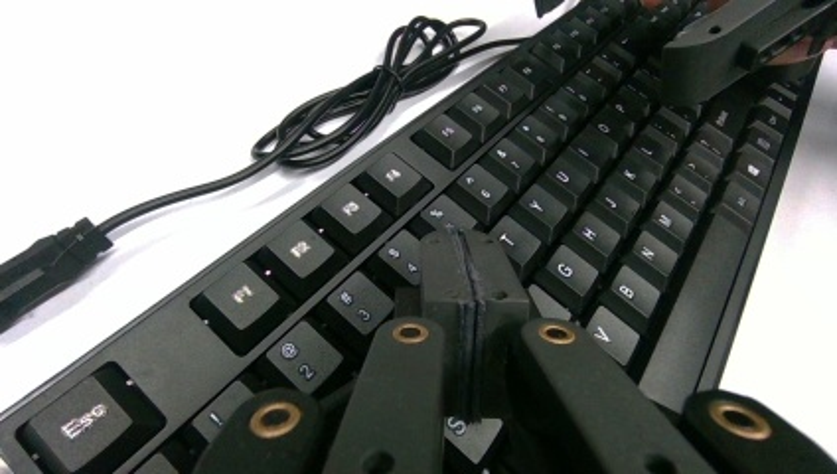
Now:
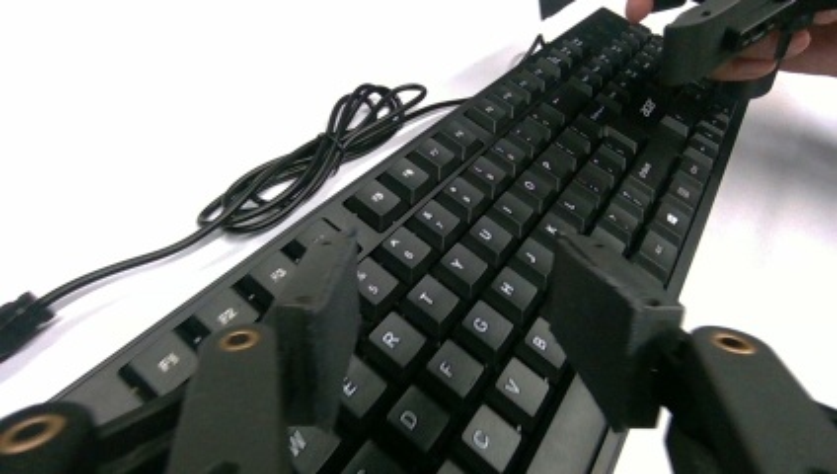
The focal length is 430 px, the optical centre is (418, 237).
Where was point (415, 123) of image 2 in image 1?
[475, 60]
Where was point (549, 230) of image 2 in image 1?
[627, 175]
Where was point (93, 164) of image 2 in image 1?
[137, 91]
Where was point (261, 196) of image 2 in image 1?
[318, 130]
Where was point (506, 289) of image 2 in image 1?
[588, 234]
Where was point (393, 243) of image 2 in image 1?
[469, 181]
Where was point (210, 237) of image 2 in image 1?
[267, 171]
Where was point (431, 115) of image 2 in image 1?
[493, 52]
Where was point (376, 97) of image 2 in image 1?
[430, 32]
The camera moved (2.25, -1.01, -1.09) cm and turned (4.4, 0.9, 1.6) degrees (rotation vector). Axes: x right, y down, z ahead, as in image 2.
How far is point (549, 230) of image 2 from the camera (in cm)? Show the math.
Same point in image 1: (627, 175)
Lens distortion: small
With the camera's turn undone = (627, 175) rotated by (-4.4, -0.9, -1.6) degrees = (616, 203)
Shift in x = 616 - 549 = 67 px
Pixels from centre = 616 - 418 = 198 px
Depth = (focal length * move right - pixels from centre * move ahead) / shift = (430 * 2.25 - 198 * (-1.09)) / 67 = (967.5 - (-215.82)) / 67 = 1183.32 / 67 = 17.7 cm
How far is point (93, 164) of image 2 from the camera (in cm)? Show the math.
Same point in image 1: (137, 91)
Lens distortion: small
With the camera's turn undone = (137, 91) rotated by (-4.4, -0.9, -1.6) degrees = (130, 133)
Shift in x = 130 - 93 = 37 px
Pixels from centre = 130 - 418 = -288 px
Depth = (focal length * move right - pixels from centre * move ahead) / shift = (430 * 2.25 - (-288) * (-1.09)) / 37 = (967.5 - 313.92) / 37 = 653.58 / 37 = 17.7 cm
